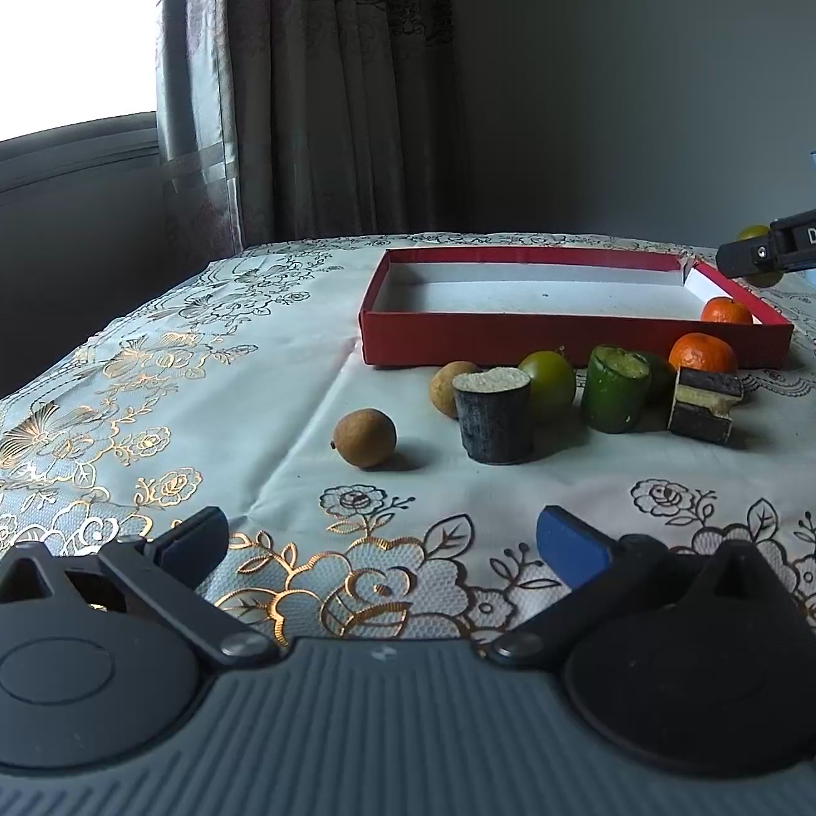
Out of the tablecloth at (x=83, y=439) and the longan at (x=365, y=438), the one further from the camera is the tablecloth.
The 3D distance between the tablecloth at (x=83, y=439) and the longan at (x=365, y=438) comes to 17 centimeters.
